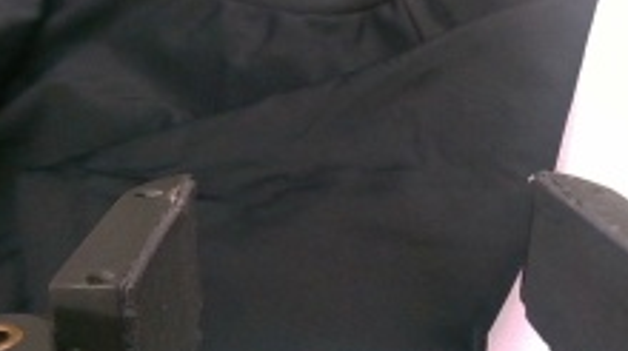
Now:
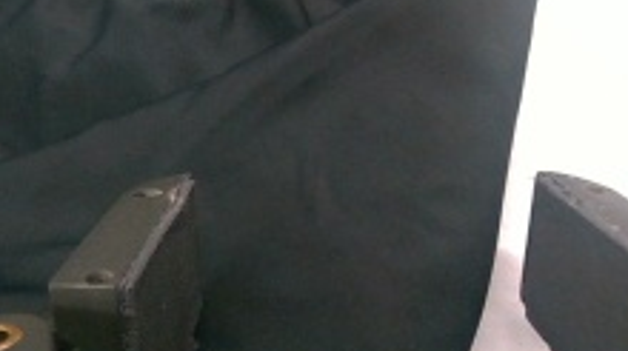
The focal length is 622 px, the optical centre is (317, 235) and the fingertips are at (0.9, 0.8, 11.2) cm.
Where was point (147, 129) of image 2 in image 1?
[302, 105]
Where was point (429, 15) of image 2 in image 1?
[508, 40]
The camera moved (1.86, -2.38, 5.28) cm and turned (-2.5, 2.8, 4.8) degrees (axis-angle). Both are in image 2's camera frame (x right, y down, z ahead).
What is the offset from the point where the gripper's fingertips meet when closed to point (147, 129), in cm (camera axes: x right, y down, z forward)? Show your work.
Match in image 1: (302, 105)
Lens distortion: small
Corrected for the turn = (302, 105) rotated by (2.5, -2.8, -4.8) degrees = (259, 79)
Shift in x = 259 - 147 = 112 px
Pixels from centre = 259 - 317 = -58 px
Depth = (focal length * move right - pixels from centre * move ahead) / shift = (622 * 1.86 - (-58) * 5.28) / 112 = (1156.92 - (-306.24)) / 112 = 1463.16 / 112 = 13.1 cm
Right of the camera = (x - centre x) * depth / focal length = (147 - 317) * 13.1 / 622 = -3.6 cm
Down from the camera = (y - centre y) * depth / focal length = (129 - 235) * 13.1 / 622 = -2.2 cm
Offset = (right, down, depth) - fingertips = (-3.6, -2.2, 13.1) - (0.9, 0.8, 11.2) = (-4.5, -3.0, 1.9) cm
Would closing now pinch that exact spot? no
